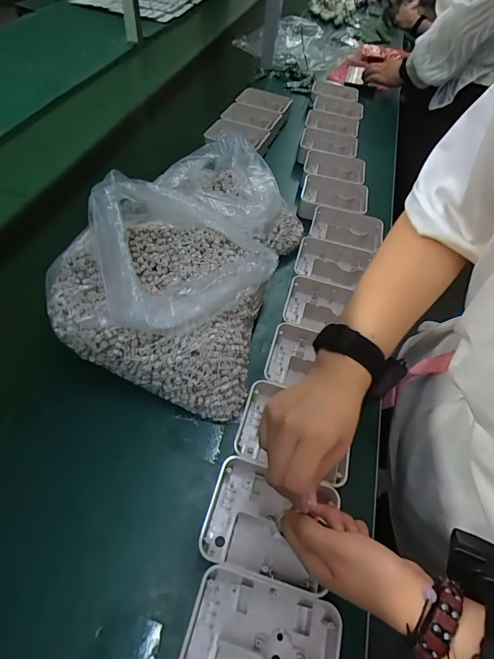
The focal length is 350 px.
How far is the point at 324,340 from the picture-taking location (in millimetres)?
326

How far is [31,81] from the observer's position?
41.08 inches

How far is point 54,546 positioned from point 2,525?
68 mm

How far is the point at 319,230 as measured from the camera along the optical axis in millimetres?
667

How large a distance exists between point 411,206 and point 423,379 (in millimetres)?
193

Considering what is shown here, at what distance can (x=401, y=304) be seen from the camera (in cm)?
31.6

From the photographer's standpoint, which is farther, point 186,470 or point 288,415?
point 186,470

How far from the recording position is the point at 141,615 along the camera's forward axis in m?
0.327

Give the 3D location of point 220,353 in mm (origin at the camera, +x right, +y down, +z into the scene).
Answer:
(-32, 29, 422)

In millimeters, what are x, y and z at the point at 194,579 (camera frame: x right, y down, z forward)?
(-51, 243, 341)

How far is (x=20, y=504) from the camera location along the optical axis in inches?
17.40

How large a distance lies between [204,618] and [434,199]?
432 mm

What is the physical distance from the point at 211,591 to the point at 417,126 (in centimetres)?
110.0

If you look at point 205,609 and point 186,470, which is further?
point 186,470

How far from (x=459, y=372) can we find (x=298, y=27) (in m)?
1.473

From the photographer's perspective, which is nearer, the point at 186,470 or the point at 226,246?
the point at 186,470

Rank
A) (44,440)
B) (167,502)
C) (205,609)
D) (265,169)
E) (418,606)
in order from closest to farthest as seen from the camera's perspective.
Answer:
(418,606) < (205,609) < (167,502) < (44,440) < (265,169)

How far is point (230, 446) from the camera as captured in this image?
0.428 m

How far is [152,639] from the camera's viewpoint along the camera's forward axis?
31.6 centimetres

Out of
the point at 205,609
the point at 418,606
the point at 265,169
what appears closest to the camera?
the point at 418,606

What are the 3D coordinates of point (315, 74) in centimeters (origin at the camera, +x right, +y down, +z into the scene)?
(20.9, -78.1, 107.3)

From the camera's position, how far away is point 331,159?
2.462 feet

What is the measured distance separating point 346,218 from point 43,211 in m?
0.550
